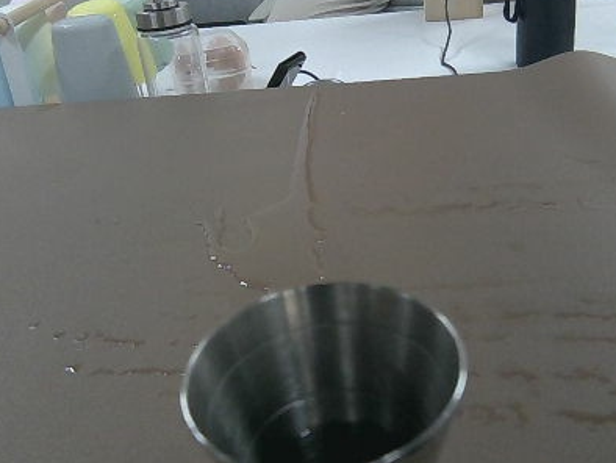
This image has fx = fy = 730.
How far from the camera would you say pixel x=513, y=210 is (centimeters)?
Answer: About 39.1 cm.
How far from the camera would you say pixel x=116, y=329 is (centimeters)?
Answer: About 34.1 cm.
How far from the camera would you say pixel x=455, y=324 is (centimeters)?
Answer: About 31.2 cm.
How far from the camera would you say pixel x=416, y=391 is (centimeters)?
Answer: About 13.4 cm.
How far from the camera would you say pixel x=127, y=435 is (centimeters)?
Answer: About 28.0 cm.
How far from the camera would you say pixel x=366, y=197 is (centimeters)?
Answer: About 42.5 cm.
